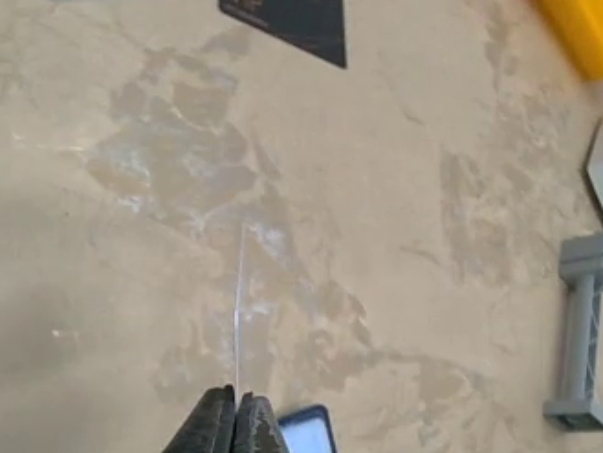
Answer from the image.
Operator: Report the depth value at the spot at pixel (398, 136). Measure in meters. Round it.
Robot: 0.40m
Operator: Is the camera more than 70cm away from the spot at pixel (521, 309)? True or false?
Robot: false
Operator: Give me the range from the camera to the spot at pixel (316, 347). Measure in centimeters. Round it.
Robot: 32cm
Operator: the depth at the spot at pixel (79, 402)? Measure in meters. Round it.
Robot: 0.23m
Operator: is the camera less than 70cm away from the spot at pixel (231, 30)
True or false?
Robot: true
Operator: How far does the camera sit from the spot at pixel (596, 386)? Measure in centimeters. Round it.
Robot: 51cm
